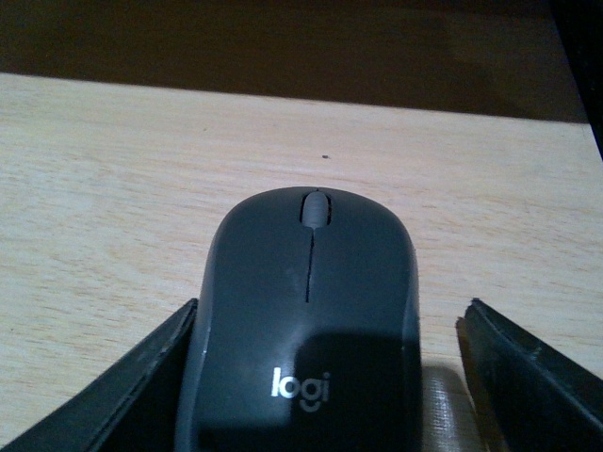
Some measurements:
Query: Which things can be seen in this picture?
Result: A computer mouse, a light wooden surface and two black gripper fingers are in view.
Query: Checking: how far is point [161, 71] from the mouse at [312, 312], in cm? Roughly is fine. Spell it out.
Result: Fourteen centimetres.
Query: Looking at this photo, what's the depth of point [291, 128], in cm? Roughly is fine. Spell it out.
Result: Fifteen centimetres.
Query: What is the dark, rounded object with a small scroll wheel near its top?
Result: It is a computer mouse.
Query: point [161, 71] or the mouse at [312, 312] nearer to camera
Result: The mouse at [312, 312].
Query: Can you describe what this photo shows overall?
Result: A dark computer mouse with a pale logo rests on a light wood-grain surface, seen close up. Two black gripper fingers reach in from the lower left and lower right, on either side of it. Beyond the far edge of the surface, the background is dark brown.
